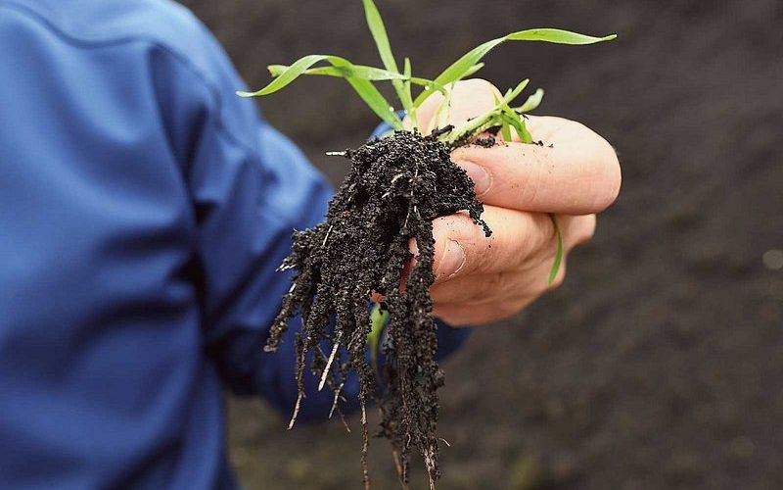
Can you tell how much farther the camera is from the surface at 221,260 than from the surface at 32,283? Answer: About 79 mm
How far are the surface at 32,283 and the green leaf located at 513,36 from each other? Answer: About 227 mm
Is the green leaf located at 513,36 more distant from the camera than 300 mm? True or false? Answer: True
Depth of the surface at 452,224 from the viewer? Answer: About 379 mm
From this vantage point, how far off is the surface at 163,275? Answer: About 507 mm
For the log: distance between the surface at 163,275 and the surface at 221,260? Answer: About 40 mm
